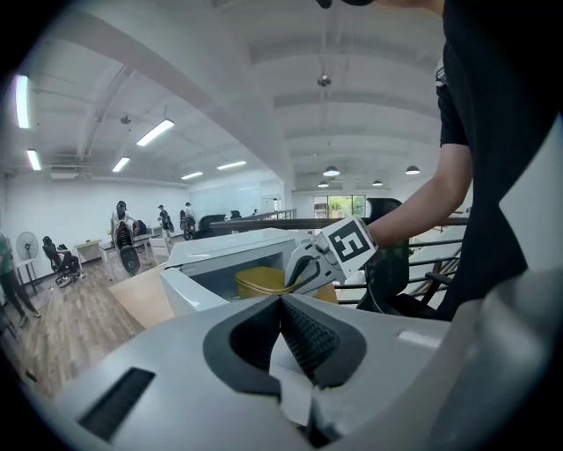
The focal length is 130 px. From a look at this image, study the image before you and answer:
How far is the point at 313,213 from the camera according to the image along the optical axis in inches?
241.53

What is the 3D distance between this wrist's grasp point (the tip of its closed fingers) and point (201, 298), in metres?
0.13

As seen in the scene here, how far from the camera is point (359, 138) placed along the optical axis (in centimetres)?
357.2

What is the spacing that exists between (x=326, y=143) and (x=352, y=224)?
500.7cm

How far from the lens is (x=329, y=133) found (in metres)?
3.53

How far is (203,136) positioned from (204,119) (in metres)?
0.80

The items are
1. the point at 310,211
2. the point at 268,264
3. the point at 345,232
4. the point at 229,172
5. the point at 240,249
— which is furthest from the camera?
the point at 310,211

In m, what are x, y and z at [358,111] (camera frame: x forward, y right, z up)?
(2.470, 1.966, 2.930)

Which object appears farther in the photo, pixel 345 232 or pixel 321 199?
pixel 321 199

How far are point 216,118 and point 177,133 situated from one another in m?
3.02

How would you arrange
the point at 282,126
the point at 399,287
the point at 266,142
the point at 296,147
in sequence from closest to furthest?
the point at 399,287 → the point at 266,142 → the point at 282,126 → the point at 296,147

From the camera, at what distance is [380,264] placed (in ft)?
2.29

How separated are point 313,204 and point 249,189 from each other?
2983mm

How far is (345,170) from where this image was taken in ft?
18.13

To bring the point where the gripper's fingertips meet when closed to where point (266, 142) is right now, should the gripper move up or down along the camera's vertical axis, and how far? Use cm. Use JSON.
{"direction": "up", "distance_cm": 182.3}

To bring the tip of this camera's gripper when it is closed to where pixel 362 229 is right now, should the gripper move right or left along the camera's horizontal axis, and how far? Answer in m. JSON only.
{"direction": "right", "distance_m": 0.115}

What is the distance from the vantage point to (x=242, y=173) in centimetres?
532.0

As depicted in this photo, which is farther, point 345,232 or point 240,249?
point 240,249

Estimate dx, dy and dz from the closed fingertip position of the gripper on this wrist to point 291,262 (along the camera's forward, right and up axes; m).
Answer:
(0.169, 0.015, -0.023)

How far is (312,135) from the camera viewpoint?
3.67m

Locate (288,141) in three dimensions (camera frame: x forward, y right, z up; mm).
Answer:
(3972, 261, 2824)

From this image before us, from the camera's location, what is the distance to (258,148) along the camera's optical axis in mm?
2178

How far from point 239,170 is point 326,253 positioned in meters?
5.88

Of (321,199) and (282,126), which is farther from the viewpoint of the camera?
(321,199)

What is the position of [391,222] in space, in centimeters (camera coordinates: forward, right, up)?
(23.3, 23.3, 0.9)

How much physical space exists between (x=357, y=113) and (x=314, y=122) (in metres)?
1.19

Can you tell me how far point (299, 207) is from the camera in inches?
244.36
